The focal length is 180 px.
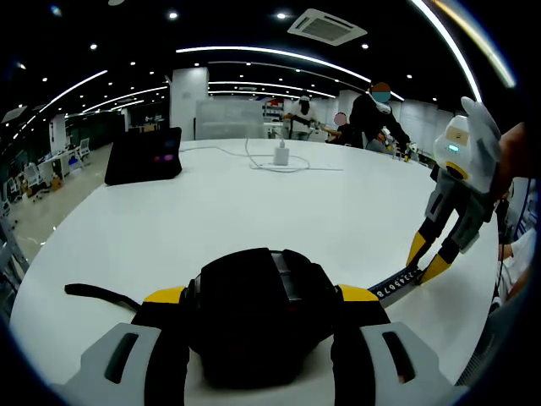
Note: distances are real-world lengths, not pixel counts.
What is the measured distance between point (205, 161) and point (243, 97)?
5.761 metres

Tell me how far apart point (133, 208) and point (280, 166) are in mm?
416

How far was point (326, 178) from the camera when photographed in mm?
485

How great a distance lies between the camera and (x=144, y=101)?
373.3 cm

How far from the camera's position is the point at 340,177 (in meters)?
0.506

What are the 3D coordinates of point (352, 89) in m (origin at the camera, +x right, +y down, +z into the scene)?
(2.922, -3.991, 4.640)

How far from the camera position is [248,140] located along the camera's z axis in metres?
1.001

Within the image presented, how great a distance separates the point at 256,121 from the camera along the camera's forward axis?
44.03 inches

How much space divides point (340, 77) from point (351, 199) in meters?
5.545

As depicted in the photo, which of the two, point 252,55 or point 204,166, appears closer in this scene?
point 204,166

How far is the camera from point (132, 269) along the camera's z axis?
156 mm

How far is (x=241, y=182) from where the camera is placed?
40.8 cm

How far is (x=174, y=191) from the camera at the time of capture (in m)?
0.342

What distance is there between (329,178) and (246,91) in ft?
19.455

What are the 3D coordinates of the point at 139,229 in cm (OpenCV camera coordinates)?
(-19.2, 3.5, 22.0)

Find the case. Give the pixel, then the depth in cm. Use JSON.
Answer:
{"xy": [262, 309], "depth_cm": 6.7}

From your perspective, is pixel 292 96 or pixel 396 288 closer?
pixel 396 288

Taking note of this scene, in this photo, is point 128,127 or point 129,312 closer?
point 129,312
